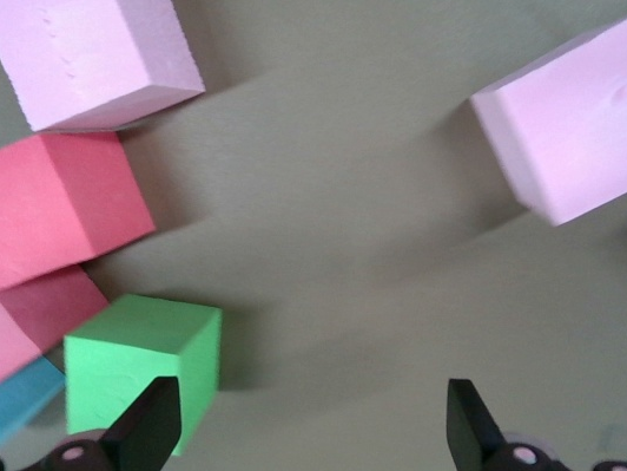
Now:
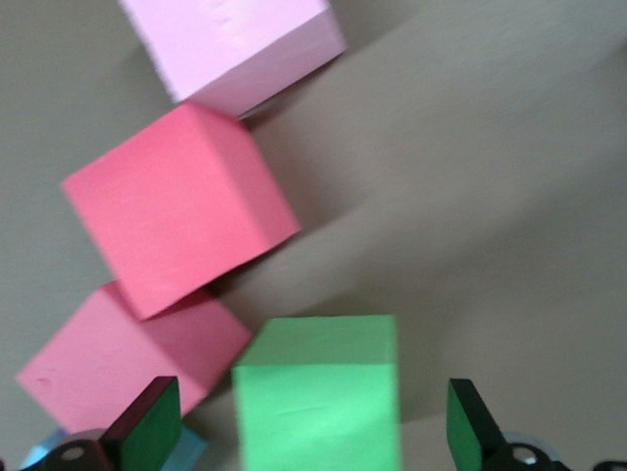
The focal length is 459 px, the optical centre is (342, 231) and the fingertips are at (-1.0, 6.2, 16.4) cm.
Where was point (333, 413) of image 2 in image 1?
[136, 382]
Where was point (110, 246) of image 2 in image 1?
out of view
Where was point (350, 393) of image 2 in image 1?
[148, 370]
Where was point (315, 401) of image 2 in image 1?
[122, 371]
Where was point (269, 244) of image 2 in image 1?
[99, 251]
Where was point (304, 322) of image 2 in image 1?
[147, 303]
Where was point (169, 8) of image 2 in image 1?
[28, 56]
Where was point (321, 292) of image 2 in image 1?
[170, 279]
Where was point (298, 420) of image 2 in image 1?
[111, 382]
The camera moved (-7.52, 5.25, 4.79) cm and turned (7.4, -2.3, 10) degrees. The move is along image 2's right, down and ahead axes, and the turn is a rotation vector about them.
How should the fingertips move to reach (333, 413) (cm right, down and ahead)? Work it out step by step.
In image 1: (136, 382)
Lens distortion: small
Corrected for the turn = (136, 382) rotated by (-7.4, 2.3, -10) degrees = (182, 482)
Parallax in x = 182 - 333 = -151 px
Pixels from centre = 182 - 342 = -160 px
Depth = (focal length * move right - pixels from centre * move ahead) / parallax = (459 * (-7.52) - (-160) * 4.79) / (-151) = (-3451.68 - (-766.4)) / (-151) = -2685.28 / (-151) = 17.8 cm
Right of the camera = (x - centre x) * depth / focal length = (333 - 342) * 17.8 / 459 = -0.3 cm
Down from the camera = (y - centre y) * depth / focal length = (413 - 231) * 17.8 / 459 = 7.1 cm
Offset = (right, down, depth) - fingertips = (-0.3, 7.1, 17.8) - (-1.0, 6.2, 16.4) = (0.7, 0.9, 1.4) cm
Between the fingers? maybe
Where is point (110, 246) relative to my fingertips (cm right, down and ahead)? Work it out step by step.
In image 1: out of view, so can't triangulate
Estimated depth ~ 17.4 cm
Right of the camera = (x - centre x) * depth / focal length = (110 - 342) * 17.4 / 459 = -8.8 cm
Down from the camera = (y - centre y) * depth / focal length = (246 - 231) * 17.4 / 459 = 0.6 cm
Offset = (right, down, depth) - fingertips = (-8.8, 0.6, 17.4) - (-1.0, 6.2, 16.4) = (-7.8, -5.6, 1.0) cm
Between the fingers? no
